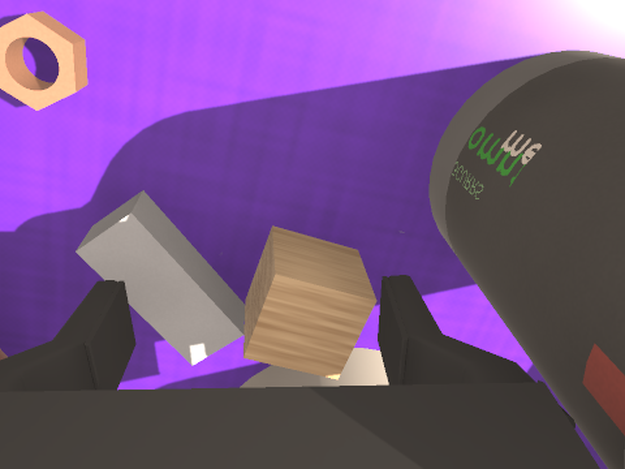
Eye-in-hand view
dist the block @ <306, 304> to the nut @ <17, 71> (centimeters): 9.3
farther one between the nut @ <17, 71> and pixel <362, 244>: pixel <362, 244>
viewer distance to the block @ <306, 304> (centimeters): 13.5
depth at pixel <383, 57> (centimeters): 13.6
pixel <275, 248> range from camera (centimeters): 14.2
pixel <65, 24> range from camera (centimeters): 12.4
distance from pixel <533, 371> to pixel <362, 244> (centimeters): 8.7
estimated 3D distance, pixel <275, 248> to pixel <250, 57> (centimeters): 5.1
